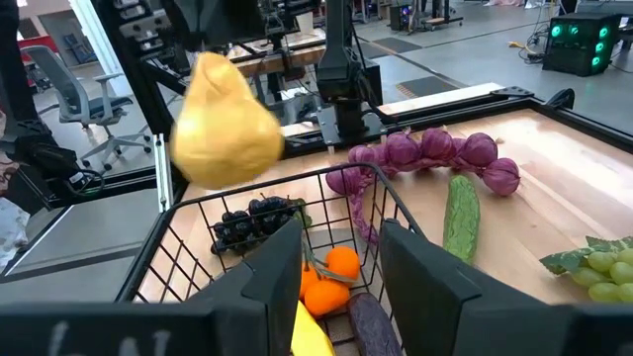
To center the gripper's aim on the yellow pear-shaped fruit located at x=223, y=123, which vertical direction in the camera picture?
up
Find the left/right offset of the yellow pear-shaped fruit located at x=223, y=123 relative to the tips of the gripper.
left: 0.065m
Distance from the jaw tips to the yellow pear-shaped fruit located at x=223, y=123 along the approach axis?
~0.092m
